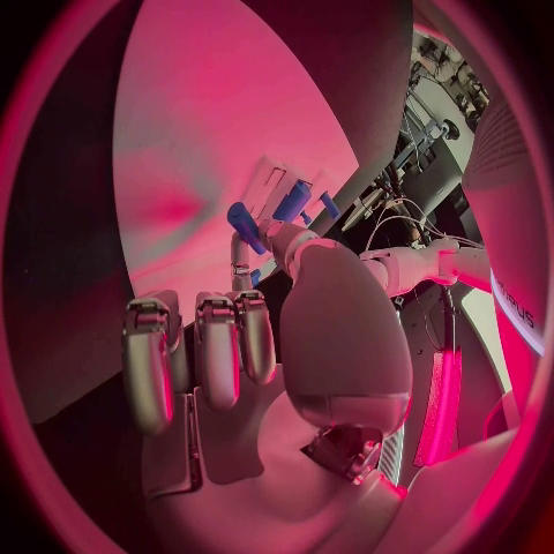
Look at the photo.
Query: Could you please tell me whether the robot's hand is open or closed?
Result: It looks partly open.
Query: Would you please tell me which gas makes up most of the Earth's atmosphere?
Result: Nitrogen makes up most of the Earth's atmosphere.
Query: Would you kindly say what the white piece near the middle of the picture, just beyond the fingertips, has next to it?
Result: There are blue cylindrical pieces next to it.
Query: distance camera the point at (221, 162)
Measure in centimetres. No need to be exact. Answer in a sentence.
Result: It's 10 cm away.
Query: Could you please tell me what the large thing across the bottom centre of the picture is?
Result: It is a robotic hand with jointed fingers.
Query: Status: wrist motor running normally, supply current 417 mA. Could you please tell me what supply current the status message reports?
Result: The reported supply current is 417 mA.
